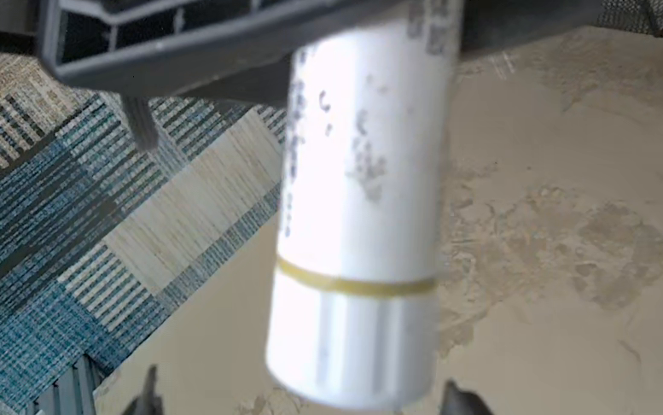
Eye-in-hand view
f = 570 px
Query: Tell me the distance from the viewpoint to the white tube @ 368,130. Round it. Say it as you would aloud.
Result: Eight centimetres.
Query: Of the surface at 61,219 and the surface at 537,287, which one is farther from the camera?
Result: The surface at 61,219.
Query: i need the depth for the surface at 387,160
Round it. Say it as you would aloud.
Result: Eight centimetres.
